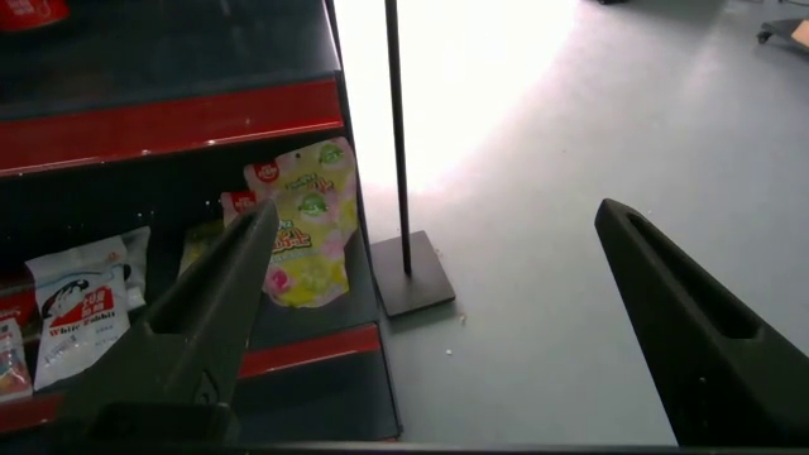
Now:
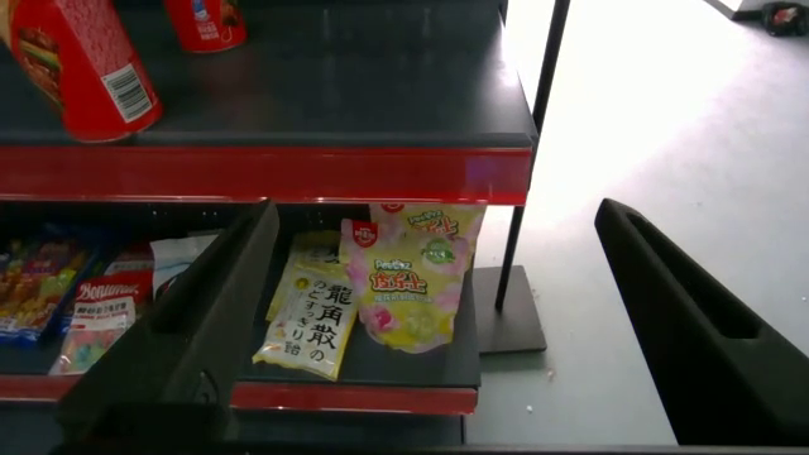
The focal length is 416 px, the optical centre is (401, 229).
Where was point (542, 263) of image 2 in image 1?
[442, 225]
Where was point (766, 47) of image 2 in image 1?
[597, 13]
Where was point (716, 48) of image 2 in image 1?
[559, 18]
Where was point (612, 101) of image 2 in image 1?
[481, 74]
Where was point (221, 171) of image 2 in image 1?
[69, 136]
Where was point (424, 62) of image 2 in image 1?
[251, 29]
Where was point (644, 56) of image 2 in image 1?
[502, 31]
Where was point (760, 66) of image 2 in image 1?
[595, 30]
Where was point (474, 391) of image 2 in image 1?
[375, 325]
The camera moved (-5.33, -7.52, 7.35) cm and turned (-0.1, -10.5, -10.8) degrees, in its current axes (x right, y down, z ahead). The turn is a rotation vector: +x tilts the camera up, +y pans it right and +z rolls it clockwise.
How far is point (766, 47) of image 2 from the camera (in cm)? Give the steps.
Same point in image 1: (597, 13)
Lens distortion: small
With the camera's turn undone = (597, 13) rotated by (0.1, 10.5, 10.8) degrees = (744, 38)
Disparity in x = 744 - 766 = -22 px
Pixels from centre = 744 - 401 = 343 px
Depth = (focal length * move right - pixels from centre * move ahead) / disparity = (416 * (-5.33) - 343 * 7.35) / (-22) = (-2217.28 - 2521.05) / (-22) = -4738.33 / (-22) = 215.4 cm
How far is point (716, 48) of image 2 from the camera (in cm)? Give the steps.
Same point in image 1: (559, 18)
Lens distortion: small
With the camera's turn undone = (559, 18) rotated by (0.1, 10.5, 10.8) degrees = (696, 40)
Disparity in x = 696 - 716 = -20 px
Pixels from centre = 696 - 401 = 295 px
Depth = (focal length * move right - pixels from centre * move ahead) / disparity = (416 * (-5.33) - 295 * 7.35) / (-20) = (-2217.28 - 2168.25) / (-20) = -4385.53 / (-20) = 219.3 cm
